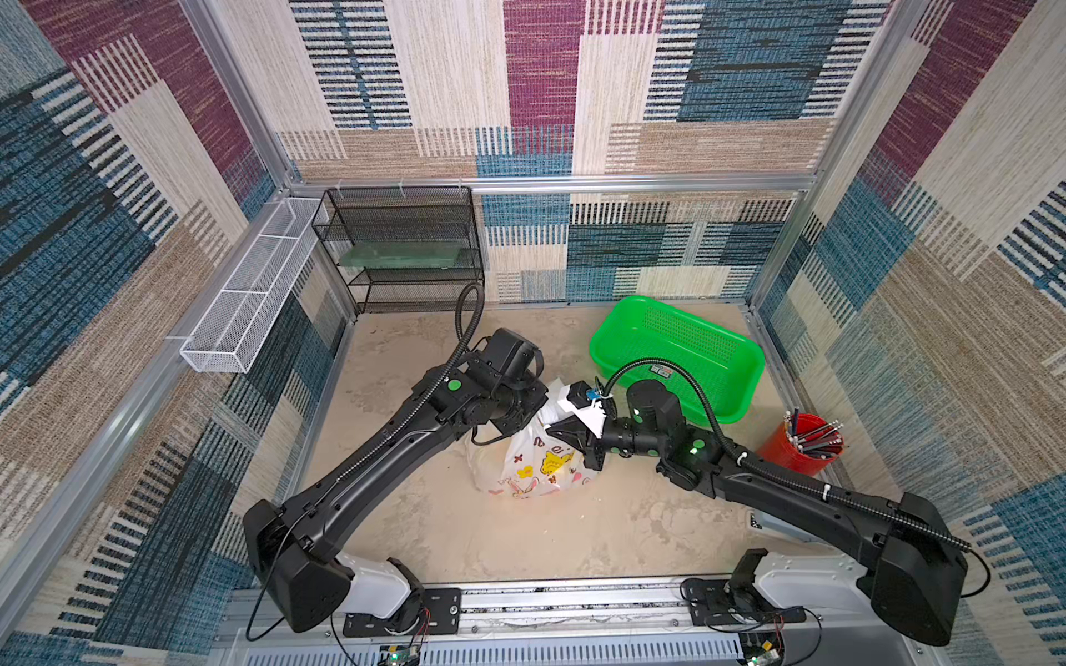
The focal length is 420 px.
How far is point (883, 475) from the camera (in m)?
0.824
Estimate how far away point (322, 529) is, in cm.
40.5
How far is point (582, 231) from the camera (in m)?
1.092
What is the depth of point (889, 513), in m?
0.440
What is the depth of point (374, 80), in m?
0.800
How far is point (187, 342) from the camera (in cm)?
64.4
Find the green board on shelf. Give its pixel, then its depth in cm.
(382, 254), 100.1 cm
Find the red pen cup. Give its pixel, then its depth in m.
(808, 442), 0.838 m
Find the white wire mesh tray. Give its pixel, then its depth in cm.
(230, 338), 71.4 cm
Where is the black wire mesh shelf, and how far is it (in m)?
(402, 248), 1.091 m
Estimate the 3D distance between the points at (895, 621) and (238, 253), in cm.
110.1
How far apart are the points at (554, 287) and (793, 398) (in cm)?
69.7
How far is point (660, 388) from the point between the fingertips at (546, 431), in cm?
22.3
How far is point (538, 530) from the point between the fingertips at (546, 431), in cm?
25.0
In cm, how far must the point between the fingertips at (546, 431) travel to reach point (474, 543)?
29.5
